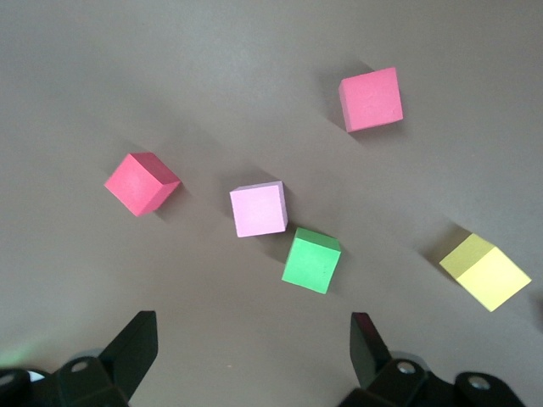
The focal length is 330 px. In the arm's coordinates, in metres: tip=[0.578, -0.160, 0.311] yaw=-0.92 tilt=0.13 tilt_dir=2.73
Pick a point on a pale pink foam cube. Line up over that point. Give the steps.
Pale pink foam cube: at (259, 207)
Where the gripper would land: (292, 216)
Offset right in the picture: about -0.037 m
Offset up in the picture: about 0.023 m
Picture right, in the arm's axes = (cos(yaw), sin(yaw)) = (cos(-0.92), sin(-0.92)) = (0.606, -0.796)
Picture up, in the arm's axes = (-sin(yaw), cos(yaw)) = (0.796, 0.606)
Move = offset right * picture right + offset up * picture up = -0.037 * (0.606, -0.796) + 0.023 * (0.796, 0.606) = (-0.004, 0.043) m
New position = tip + move = (0.578, -0.160) + (-0.004, 0.043) = (0.574, -0.117) m
Distance to move = sqrt((-0.004)^2 + 0.043^2) = 0.043 m
Lined up before the move (within 0.02 m)? 0.043 >= 0.02, so no
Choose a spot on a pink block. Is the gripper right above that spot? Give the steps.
Pink block: at (368, 95)
Where the gripper would land: (292, 216)
Offset right in the picture: about 0.095 m
Offset up in the picture: about 0.154 m
Picture right, in the arm's axes = (cos(yaw), sin(yaw)) = (cos(-0.92), sin(-0.92)) = (0.606, -0.796)
Picture up, in the arm's axes = (-sin(yaw), cos(yaw)) = (0.796, 0.606)
Move = offset right * picture right + offset up * picture up = 0.095 * (0.606, -0.796) + 0.154 * (0.796, 0.606) = (0.180, 0.018) m
New position = tip + move = (0.578, -0.160) + (0.180, 0.018) = (0.758, -0.142) m
Distance to move = sqrt(0.180^2 + 0.018^2) = 0.181 m
Lined up (within 0.02 m)? 0.181 >= 0.02, so no
